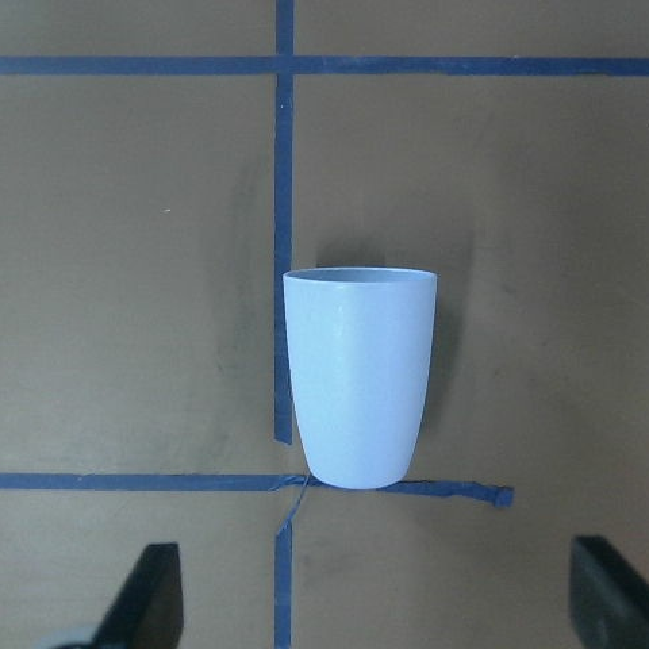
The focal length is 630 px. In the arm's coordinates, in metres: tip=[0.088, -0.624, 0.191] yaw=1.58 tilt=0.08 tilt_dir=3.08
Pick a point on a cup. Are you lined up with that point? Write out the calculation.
Cup: at (358, 323)
Going straight down, the gripper lands at: (350, 438)
Gap right in the image ≈ 0.005 m
Gap up in the image ≈ 0.056 m
Image right, in the arm's axes = (cos(yaw), sin(yaw)) = (cos(1.58), sin(1.58)) = (-0.009, 1.000)
Image up, in the arm's axes = (-sin(yaw), cos(yaw)) = (-1.000, -0.009)
Move = gap right * image right + gap up * image up = 0.005 * (-0.009, 1.000) + 0.056 * (-1.000, -0.009) = (-0.056, 0.004) m
New position = tip + move = (0.088, -0.624) + (-0.056, 0.004) = (0.032, -0.620) m
Length of the move = sqrt((-0.056)^2 + 0.004^2) = 0.056 m
Lined up (within 0.02 m)? 0.056 >= 0.02, so no
